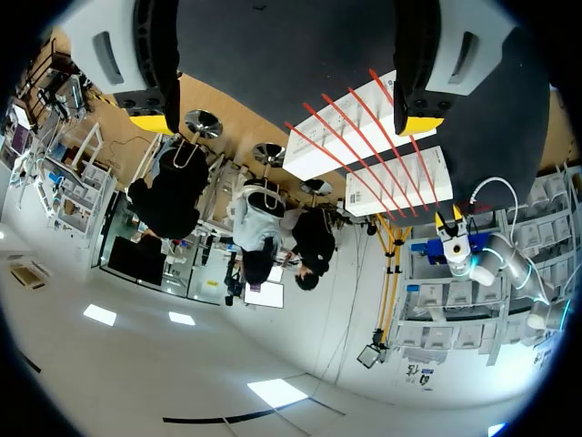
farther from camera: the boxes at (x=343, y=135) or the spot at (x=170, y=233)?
the spot at (x=170, y=233)
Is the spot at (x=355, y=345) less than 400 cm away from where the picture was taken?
yep
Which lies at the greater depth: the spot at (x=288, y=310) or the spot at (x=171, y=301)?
the spot at (x=171, y=301)
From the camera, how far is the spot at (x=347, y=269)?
about 275 cm
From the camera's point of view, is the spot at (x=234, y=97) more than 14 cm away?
yep
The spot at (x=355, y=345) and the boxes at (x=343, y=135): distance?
about 284 cm
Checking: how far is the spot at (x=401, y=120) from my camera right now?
about 7 cm
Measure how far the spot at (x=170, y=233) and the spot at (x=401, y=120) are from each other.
about 137 cm
